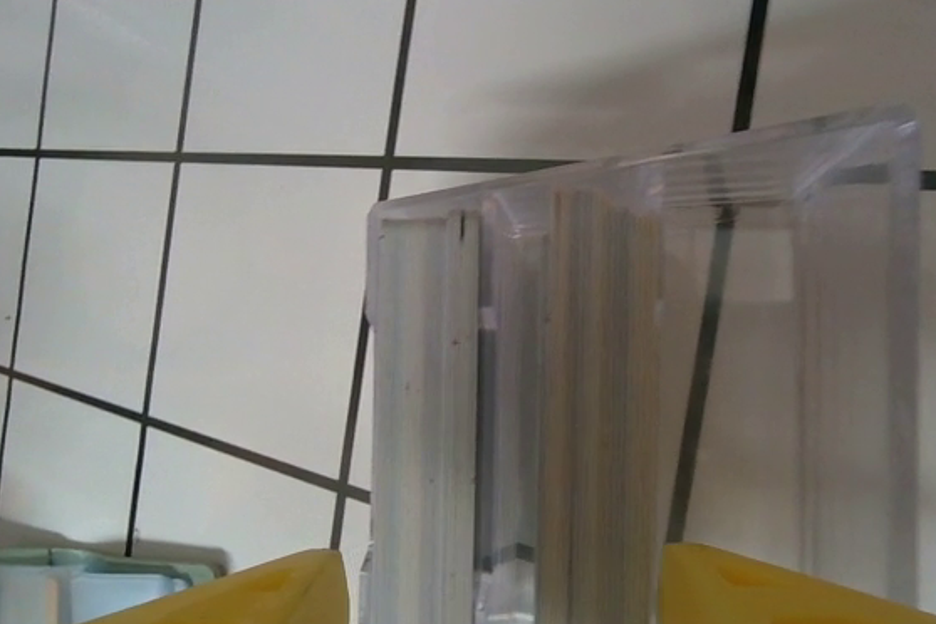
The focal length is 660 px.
Query: To reach the card holder at pixel (17, 592) from the image centre, should the gripper move towards or away from the image's right edge?
Result: away from
Query: To centre the card holder at pixel (17, 592) in a zoomed-in view, which direction should the view window pan, right or left?
Result: left
